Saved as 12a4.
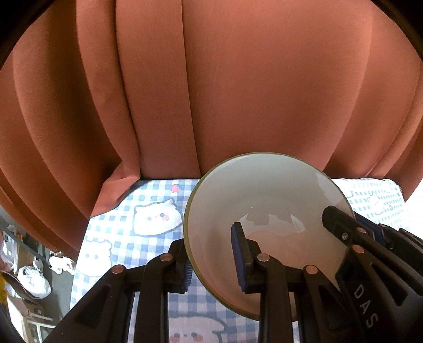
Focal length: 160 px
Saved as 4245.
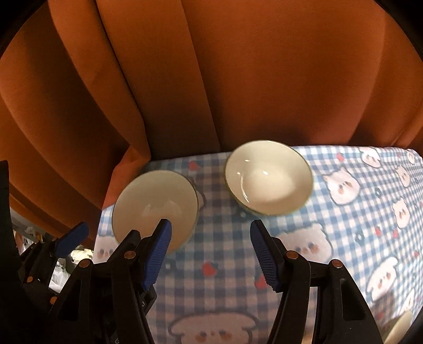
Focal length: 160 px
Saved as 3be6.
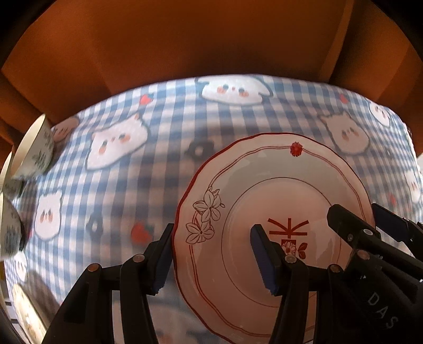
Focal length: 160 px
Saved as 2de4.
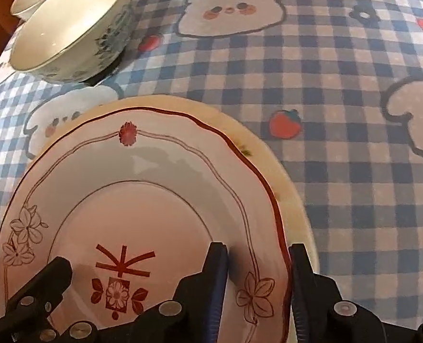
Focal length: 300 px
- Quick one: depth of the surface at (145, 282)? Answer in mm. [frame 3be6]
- It's 63 mm away.
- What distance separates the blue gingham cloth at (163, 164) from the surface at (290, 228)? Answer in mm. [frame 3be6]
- The distance is about 137 mm.
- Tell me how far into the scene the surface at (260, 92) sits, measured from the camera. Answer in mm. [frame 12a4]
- Roughly 227 mm from the viewpoint.
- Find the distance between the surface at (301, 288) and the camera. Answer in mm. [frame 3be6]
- Looks like 54 mm.
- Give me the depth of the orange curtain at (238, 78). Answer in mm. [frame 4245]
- I'd say 192 mm.
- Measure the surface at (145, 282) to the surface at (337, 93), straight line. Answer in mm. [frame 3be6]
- About 349 mm, straight-line.
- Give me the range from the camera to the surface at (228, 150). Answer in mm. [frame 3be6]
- The depth is 128 mm.
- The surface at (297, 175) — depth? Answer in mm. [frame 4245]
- About 216 mm.
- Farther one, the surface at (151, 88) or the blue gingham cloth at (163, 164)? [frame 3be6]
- The surface at (151, 88) is deeper.
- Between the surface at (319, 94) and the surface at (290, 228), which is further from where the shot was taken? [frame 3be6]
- The more distant is the surface at (319, 94).
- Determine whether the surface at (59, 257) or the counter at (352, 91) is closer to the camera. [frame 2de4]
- The surface at (59, 257), it seems.
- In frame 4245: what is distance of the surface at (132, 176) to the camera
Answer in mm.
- Looks like 272 mm.
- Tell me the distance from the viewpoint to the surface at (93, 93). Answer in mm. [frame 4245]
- Depth: 143 mm.
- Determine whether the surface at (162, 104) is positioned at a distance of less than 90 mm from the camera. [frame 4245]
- no
